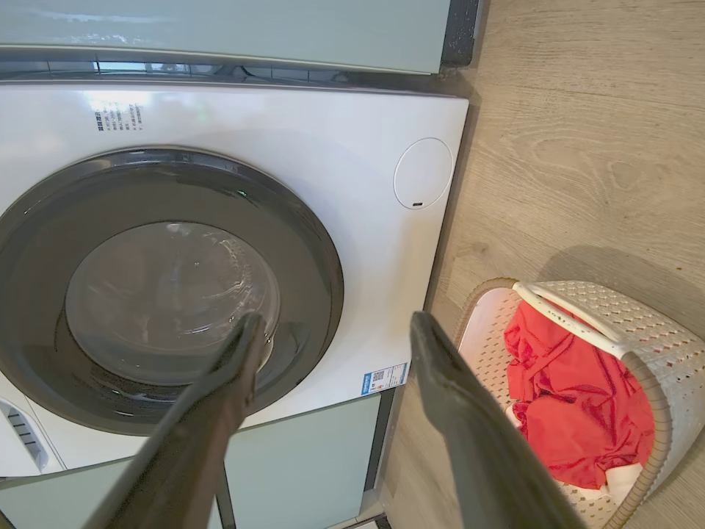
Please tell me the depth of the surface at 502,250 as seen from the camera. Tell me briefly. Around 57.8cm.
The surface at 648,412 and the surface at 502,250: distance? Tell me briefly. Close to 28.7cm.
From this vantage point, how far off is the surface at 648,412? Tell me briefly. Maybe 34.6cm.
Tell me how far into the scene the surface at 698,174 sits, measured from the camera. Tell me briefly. Roughly 34.8cm.
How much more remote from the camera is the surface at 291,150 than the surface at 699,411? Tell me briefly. Close to 18.3cm.
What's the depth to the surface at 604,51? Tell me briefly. 40.9cm.
